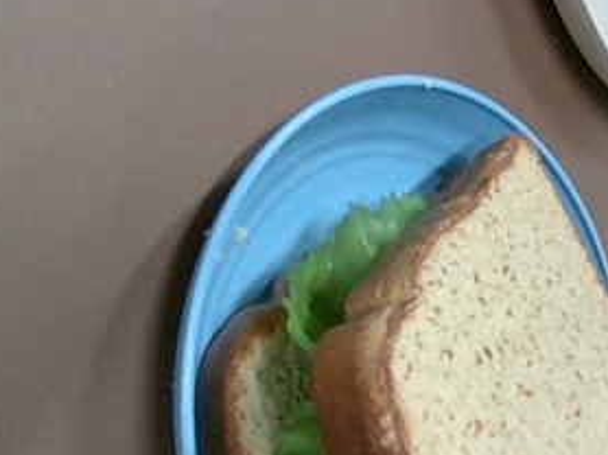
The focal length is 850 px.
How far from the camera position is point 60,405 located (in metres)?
0.21

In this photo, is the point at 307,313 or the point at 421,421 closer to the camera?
the point at 421,421

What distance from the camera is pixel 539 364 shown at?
0.23 m

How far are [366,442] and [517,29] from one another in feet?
0.74

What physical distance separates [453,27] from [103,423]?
0.20 m

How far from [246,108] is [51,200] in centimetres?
6.7

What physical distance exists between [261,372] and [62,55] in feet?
0.31

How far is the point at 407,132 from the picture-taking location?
291 mm

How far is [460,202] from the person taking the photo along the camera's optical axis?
0.24m

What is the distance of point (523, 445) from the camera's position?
216 millimetres

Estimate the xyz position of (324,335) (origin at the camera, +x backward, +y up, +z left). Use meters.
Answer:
(-0.207, -0.026, -0.005)

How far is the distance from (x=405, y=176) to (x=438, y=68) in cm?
5.1

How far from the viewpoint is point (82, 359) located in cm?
21.8

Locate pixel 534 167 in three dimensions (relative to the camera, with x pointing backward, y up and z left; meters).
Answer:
(-0.259, 0.019, -0.072)

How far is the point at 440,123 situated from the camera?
0.30 m

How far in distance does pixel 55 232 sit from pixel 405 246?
0.286ft

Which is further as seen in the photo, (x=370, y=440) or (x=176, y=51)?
(x=176, y=51)

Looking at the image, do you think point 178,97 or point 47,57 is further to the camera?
point 178,97

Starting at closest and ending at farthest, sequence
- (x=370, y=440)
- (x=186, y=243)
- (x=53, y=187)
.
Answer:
(x=370, y=440)
(x=53, y=187)
(x=186, y=243)

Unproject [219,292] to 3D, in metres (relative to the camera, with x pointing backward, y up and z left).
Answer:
(-0.234, -0.018, 0.022)

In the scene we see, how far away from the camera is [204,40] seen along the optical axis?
25.6cm

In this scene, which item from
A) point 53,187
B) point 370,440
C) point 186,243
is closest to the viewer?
point 370,440

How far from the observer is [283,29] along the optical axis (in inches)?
10.82
